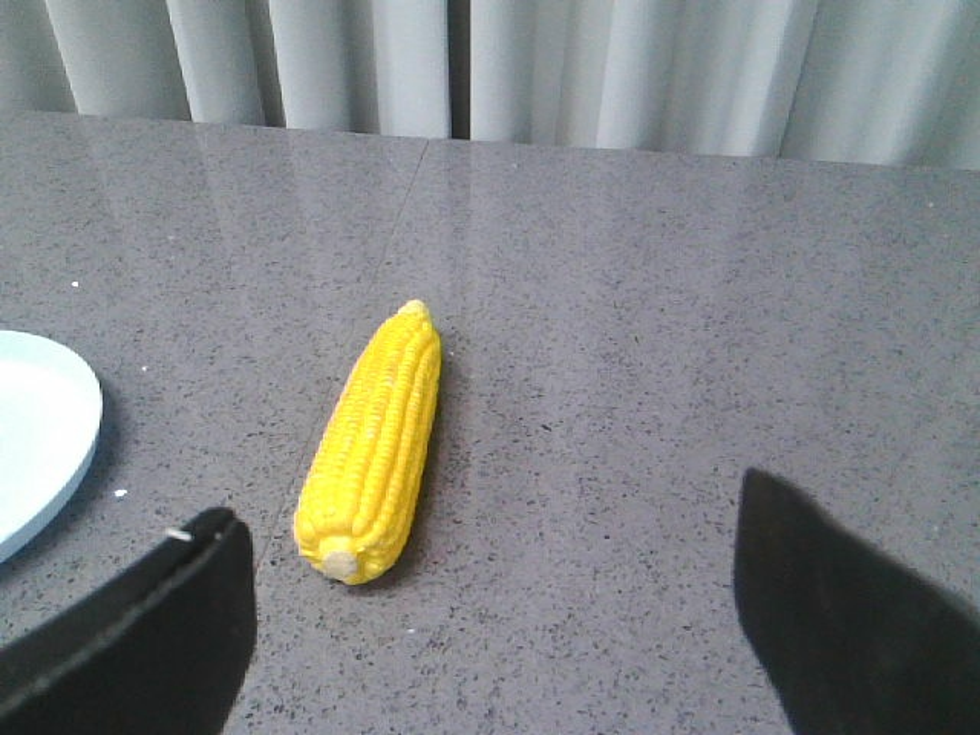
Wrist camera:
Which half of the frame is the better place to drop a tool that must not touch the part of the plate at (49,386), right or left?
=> Right
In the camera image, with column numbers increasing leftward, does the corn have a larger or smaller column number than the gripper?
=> Larger
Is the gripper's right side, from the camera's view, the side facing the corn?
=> No
